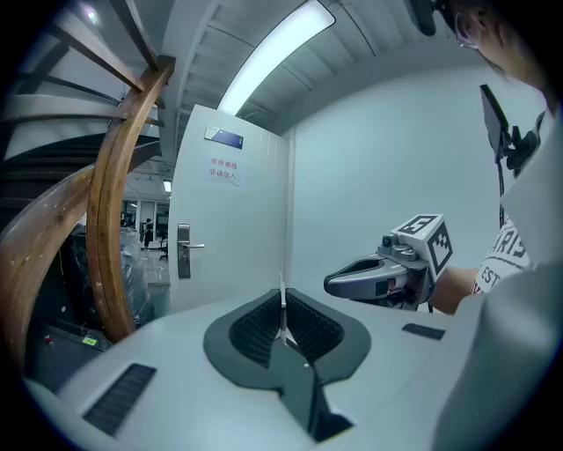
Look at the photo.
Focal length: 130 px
Depth comparison of the spot at pixel (x=171, y=251) and the spot at pixel (x=284, y=210): the farther is the spot at pixel (x=284, y=210).
Seen from the camera, of the spot at pixel (x=379, y=281) and the spot at pixel (x=310, y=114) the further one is the spot at pixel (x=310, y=114).
The offset in depth of the spot at pixel (x=383, y=214) relative to the spot at pixel (x=378, y=267) is 49 cm.
The range from the camera to the spot at pixel (x=301, y=213) is 108 cm.
The spot at pixel (x=383, y=214) and the spot at pixel (x=171, y=251) sit about 126 cm from each other.
Measured in 3D, the distance from the spot at pixel (x=284, y=210) to the spot at pixel (x=379, y=281) is 107 cm.
